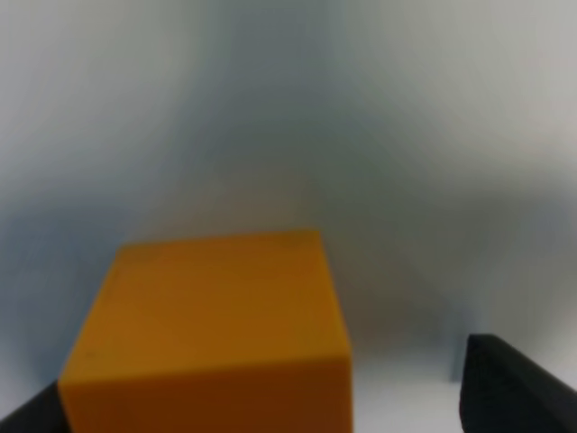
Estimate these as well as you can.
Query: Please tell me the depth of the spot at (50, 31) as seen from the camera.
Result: approximately 4.2 in
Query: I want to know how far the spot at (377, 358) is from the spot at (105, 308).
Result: approximately 3.0 in
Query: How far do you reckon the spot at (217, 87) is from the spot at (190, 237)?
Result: approximately 1.4 in
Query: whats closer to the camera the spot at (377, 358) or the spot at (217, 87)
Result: the spot at (217, 87)
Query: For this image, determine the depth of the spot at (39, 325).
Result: approximately 5.2 in
